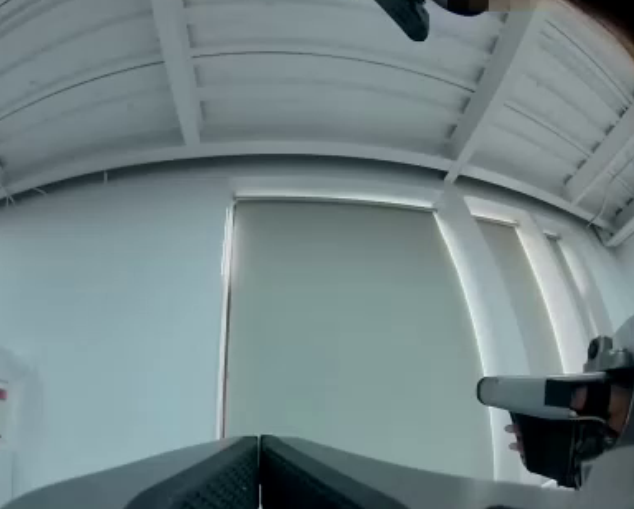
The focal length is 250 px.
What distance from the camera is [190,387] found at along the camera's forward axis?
96.1 cm

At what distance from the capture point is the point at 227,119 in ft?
5.925

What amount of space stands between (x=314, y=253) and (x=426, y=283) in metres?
0.827

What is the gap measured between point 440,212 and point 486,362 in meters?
1.282

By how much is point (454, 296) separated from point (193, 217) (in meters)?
1.918

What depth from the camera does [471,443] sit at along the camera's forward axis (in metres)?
1.177

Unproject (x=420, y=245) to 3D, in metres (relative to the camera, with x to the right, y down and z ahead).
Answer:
(0.808, -0.089, 2.002)

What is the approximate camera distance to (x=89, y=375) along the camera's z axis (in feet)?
2.776

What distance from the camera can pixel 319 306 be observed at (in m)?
1.493

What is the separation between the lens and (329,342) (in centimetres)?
136.8

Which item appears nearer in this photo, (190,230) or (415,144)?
(190,230)

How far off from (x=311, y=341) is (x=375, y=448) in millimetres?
688

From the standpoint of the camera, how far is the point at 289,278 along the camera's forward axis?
61.82 inches

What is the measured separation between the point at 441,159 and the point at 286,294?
171.6 centimetres

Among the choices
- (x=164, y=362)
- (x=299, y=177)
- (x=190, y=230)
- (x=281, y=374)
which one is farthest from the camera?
(x=299, y=177)

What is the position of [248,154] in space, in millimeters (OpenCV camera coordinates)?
(-528, -840, 2016)

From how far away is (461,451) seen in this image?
1.139 m

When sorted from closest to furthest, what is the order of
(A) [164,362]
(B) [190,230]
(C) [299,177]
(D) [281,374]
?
(A) [164,362] → (D) [281,374] → (B) [190,230] → (C) [299,177]

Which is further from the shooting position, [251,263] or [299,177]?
[299,177]

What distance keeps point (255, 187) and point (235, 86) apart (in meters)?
0.746

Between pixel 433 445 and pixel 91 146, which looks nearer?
pixel 433 445

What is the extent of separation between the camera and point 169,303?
1.193 meters

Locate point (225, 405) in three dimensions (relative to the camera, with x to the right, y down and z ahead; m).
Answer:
(-0.436, 0.744, 1.023)
